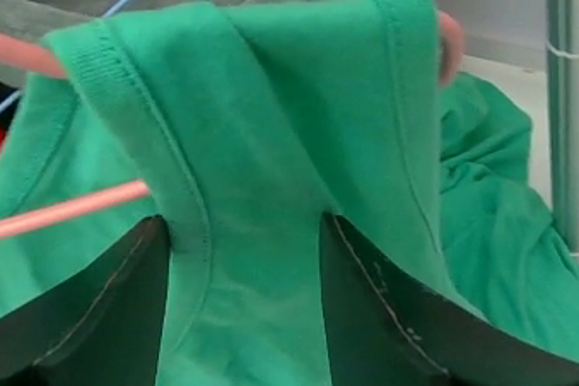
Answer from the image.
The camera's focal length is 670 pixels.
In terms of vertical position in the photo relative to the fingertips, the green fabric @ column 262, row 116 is further up.
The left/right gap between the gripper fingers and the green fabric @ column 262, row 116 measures 5 millimeters to the right.
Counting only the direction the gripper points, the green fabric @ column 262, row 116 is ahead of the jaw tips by 11 millimeters.
